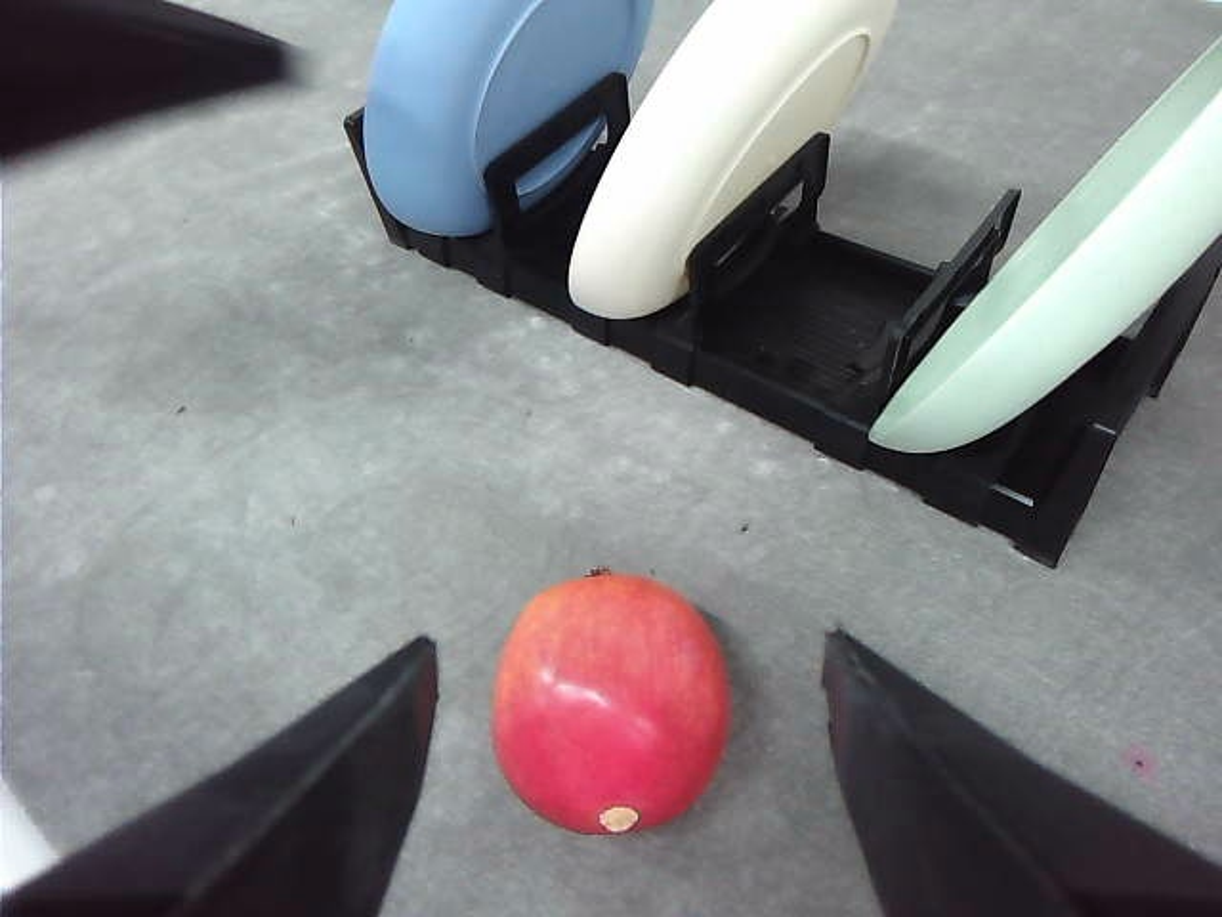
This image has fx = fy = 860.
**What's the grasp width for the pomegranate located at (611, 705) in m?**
0.07 m

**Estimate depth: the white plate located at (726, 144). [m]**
0.30 m

